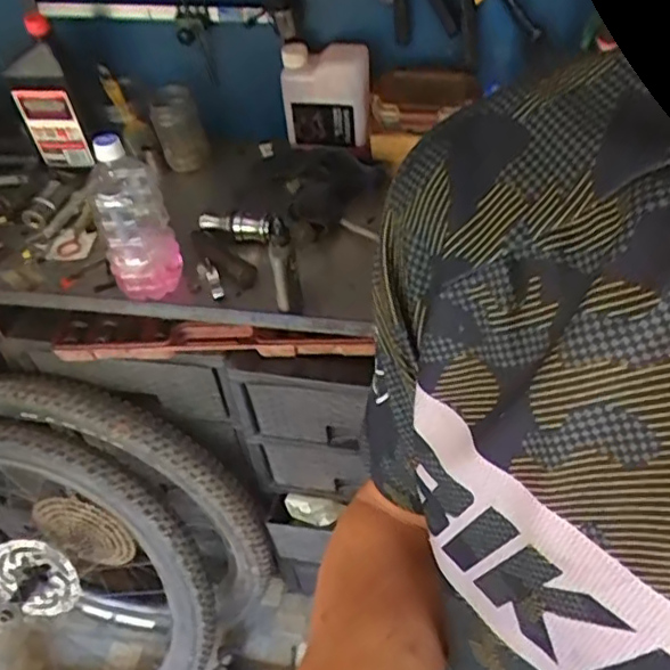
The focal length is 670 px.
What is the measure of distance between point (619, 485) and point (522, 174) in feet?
0.366

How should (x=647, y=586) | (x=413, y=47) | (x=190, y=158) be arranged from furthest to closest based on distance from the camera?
(x=190, y=158) > (x=413, y=47) > (x=647, y=586)

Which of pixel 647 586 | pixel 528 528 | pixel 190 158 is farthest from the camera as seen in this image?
pixel 190 158

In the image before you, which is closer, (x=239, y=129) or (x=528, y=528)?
(x=528, y=528)

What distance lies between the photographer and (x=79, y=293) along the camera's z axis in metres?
0.882

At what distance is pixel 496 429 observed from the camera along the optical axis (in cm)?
24.6

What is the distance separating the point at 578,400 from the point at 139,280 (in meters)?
0.719

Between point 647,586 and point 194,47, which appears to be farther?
point 194,47

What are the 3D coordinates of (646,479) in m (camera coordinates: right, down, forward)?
(0.096, 0.044, 0.205)

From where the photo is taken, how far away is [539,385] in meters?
0.225

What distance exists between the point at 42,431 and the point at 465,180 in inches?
37.35

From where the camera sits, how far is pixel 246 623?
1.389 m

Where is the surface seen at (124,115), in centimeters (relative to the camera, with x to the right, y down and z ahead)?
(-32.3, -33.7, 102.8)

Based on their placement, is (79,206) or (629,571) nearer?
(629,571)

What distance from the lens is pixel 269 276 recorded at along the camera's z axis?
0.883 meters

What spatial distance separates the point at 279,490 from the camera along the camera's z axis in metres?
1.121

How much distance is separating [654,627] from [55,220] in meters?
0.979

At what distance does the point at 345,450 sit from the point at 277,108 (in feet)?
1.948

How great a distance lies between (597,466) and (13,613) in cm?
121.5

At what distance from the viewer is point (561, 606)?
0.244 meters

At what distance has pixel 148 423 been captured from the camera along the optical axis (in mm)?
1030

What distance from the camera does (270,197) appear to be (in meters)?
1.019

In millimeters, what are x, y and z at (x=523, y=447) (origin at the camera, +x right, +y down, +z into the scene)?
(66, 39, 236)
